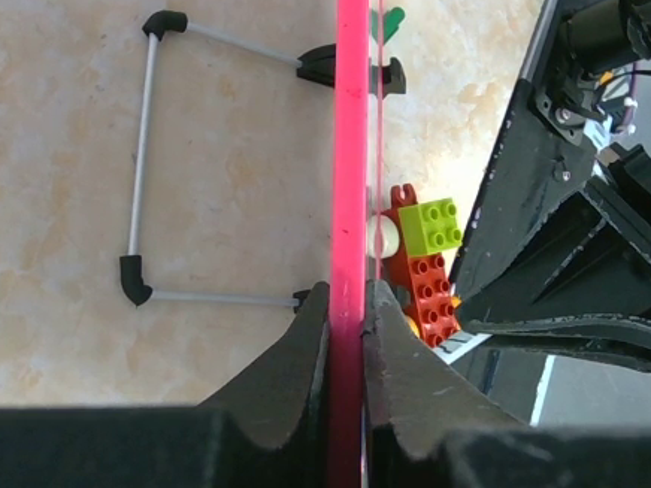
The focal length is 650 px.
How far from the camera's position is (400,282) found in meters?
0.41

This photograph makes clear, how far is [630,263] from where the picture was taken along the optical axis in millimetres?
240

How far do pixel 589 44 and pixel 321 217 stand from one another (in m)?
0.32

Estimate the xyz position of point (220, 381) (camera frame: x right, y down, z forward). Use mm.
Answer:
(-56, 73, 352)

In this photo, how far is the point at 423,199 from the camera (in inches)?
18.10

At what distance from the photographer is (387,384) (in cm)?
8.7

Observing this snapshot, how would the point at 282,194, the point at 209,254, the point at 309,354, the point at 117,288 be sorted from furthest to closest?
the point at 282,194
the point at 209,254
the point at 117,288
the point at 309,354

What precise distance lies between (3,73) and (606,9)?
46.8cm

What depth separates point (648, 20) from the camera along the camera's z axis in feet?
1.59

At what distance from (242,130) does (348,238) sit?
278 mm

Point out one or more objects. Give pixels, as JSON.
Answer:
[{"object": "wire stand", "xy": [142, 154]}]

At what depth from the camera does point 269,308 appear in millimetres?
374

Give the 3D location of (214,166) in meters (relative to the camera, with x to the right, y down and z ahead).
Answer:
(-0.062, -0.044, 0.362)

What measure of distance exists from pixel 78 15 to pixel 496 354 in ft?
1.18

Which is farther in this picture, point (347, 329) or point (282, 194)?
point (282, 194)

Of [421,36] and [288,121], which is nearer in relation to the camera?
[288,121]

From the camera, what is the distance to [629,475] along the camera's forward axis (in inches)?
1.24

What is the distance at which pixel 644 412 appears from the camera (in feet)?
1.95
